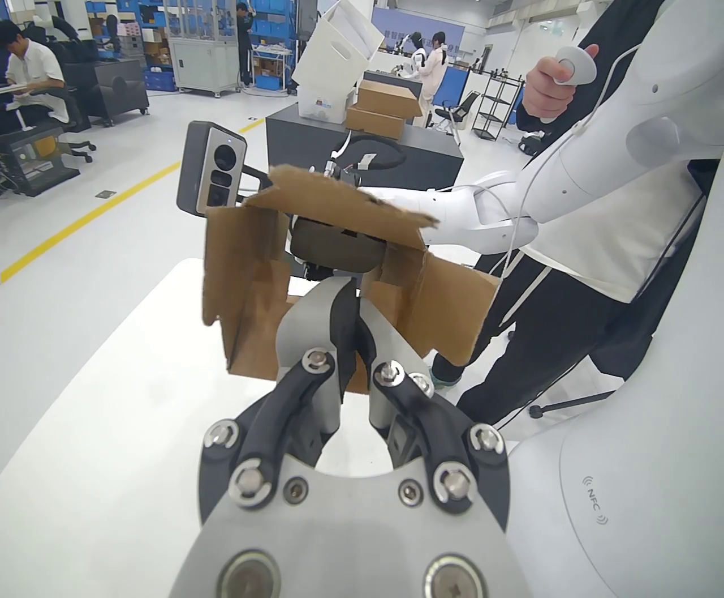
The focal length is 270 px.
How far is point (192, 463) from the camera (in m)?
0.398
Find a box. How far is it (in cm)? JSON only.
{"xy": [343, 44], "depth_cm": 85.6}
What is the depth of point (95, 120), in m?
3.174
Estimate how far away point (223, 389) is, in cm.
48.3
